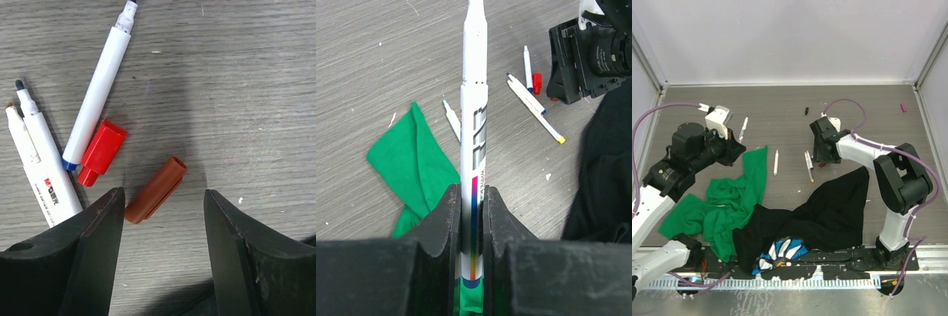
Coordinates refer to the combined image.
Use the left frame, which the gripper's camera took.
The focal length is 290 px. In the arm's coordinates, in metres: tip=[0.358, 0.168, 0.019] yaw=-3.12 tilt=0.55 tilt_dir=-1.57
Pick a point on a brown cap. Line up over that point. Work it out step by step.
Brown cap: at (155, 192)
Going straight down, the gripper lands at: (162, 196)
Error right in the image ≈ -0.003 m
Error up in the image ≈ 0.003 m
Image right, in the arm's axes = (cos(yaw), sin(yaw)) = (cos(-3.12), sin(-3.12)) = (-1.000, -0.022)
Image up, in the arm's axes = (-sin(yaw), cos(yaw)) = (0.022, -1.000)
Move = error right * image right + error up * image up = -0.003 * (-1.000, -0.022) + 0.003 * (0.022, -1.000) = (0.003, -0.003) m
New position = tip + move = (0.358, 0.168) + (0.003, -0.003) = (0.361, 0.165) m
Length of the move = sqrt(0.003^2 + (-0.003)^2) = 0.004 m
Lined up before moving (within 0.02 m)? 0.004 < 0.02, so yes
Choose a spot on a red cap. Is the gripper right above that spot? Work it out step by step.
Red cap: at (102, 152)
Going straight down, the gripper lands at: (162, 196)
Error right in the image ≈ -0.028 m
Error up in the image ≈ 0.026 m
Image right, in the arm's axes = (cos(yaw), sin(yaw)) = (cos(-3.12), sin(-3.12)) = (-1.000, -0.022)
Image up, in the arm's axes = (-sin(yaw), cos(yaw)) = (0.022, -1.000)
Move = error right * image right + error up * image up = -0.028 * (-1.000, -0.022) + 0.026 * (0.022, -1.000) = (0.029, -0.025) m
New position = tip + move = (0.358, 0.168) + (0.029, -0.025) = (0.387, 0.143) m
Length of the move = sqrt(0.029^2 + (-0.025)^2) = 0.038 m
Lined up (within 0.02 m)? 0.038 >= 0.02, so no
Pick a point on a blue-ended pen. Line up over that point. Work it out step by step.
Blue-ended pen: at (98, 92)
Going straight down, the gripper lands at: (162, 196)
Error right in the image ≈ -0.028 m
Error up in the image ≈ 0.054 m
Image right, in the arm's axes = (cos(yaw), sin(yaw)) = (cos(-3.12), sin(-3.12)) = (-1.000, -0.022)
Image up, in the arm's axes = (-sin(yaw), cos(yaw)) = (0.022, -1.000)
Move = error right * image right + error up * image up = -0.028 * (-1.000, -0.022) + 0.054 * (0.022, -1.000) = (0.029, -0.053) m
New position = tip + move = (0.358, 0.168) + (0.029, -0.053) = (0.387, 0.115) m
Length of the move = sqrt(0.029^2 + (-0.053)^2) = 0.060 m
Lined up before moving (within 0.02 m)? 0.060 >= 0.02, so no
